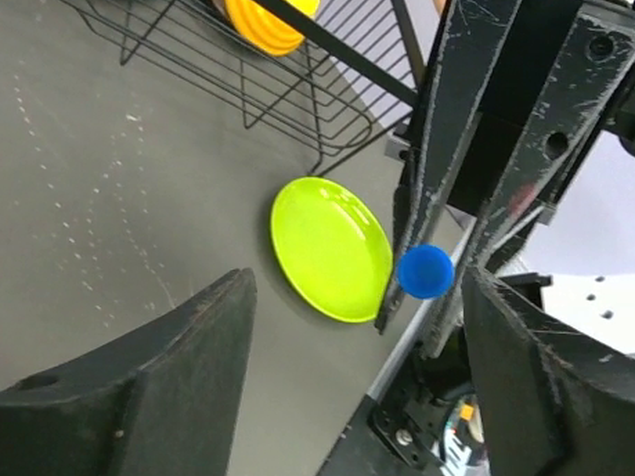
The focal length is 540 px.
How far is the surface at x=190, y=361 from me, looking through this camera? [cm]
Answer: Roughly 9.8 centimetres from the viewpoint.
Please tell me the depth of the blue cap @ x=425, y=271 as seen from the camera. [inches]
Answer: Its depth is about 5.0 inches.
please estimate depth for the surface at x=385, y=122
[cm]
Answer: I'd say 72.6 centimetres.
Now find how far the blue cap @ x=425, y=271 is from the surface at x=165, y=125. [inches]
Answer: The distance is about 15.7 inches.
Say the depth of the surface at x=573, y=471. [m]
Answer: Roughly 0.070 metres.
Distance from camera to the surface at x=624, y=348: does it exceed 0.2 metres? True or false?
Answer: true
